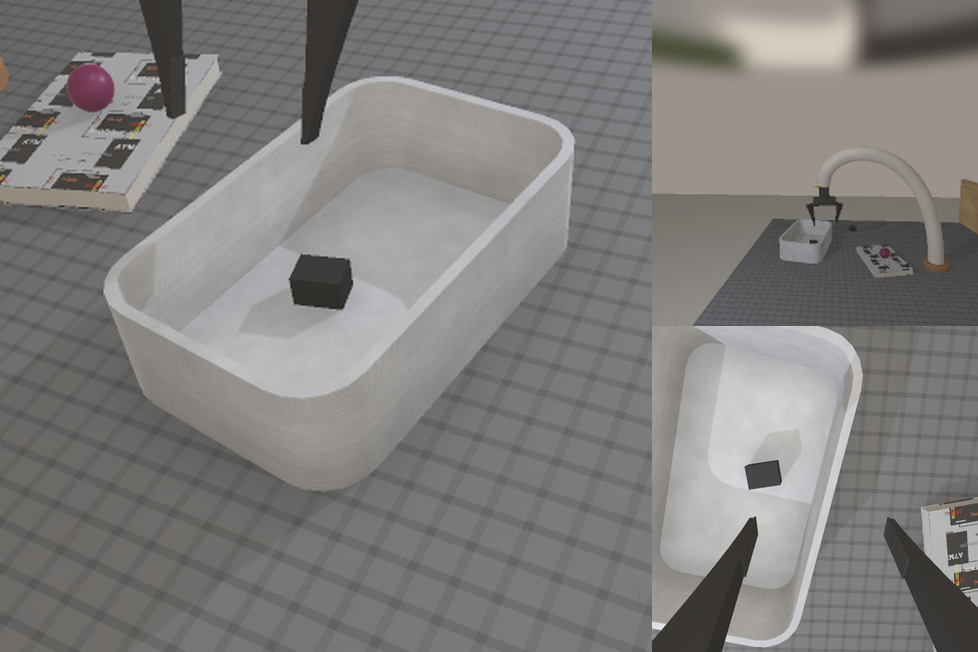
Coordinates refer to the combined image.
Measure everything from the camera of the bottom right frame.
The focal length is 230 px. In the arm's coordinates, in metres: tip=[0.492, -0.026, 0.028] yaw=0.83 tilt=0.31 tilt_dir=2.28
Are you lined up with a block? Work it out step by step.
Block: pixel (763, 474)
Where the gripper would land: (812, 492)
Error right in the picture: about -0.053 m
Error up in the picture: about 0.024 m
Picture right, in the arm's axes = (cos(yaw), sin(yaw)) = (cos(0.83), sin(0.83)) = (0.675, 0.738)
Picture up, in the arm's axes = (-sin(yaw), cos(yaw)) = (-0.738, 0.675)
Move = error right * picture right + error up * picture up = -0.053 * (0.675, 0.738) + 0.024 * (-0.738, 0.675) = (-0.053, -0.023) m
Target = tip + move = (0.492, -0.026) + (-0.053, -0.023) = (0.439, -0.049) m
Distance to move = sqrt((-0.053)^2 + (-0.023)^2) = 0.058 m
Lined up (within 0.02 m)? 0.058 >= 0.02, so no
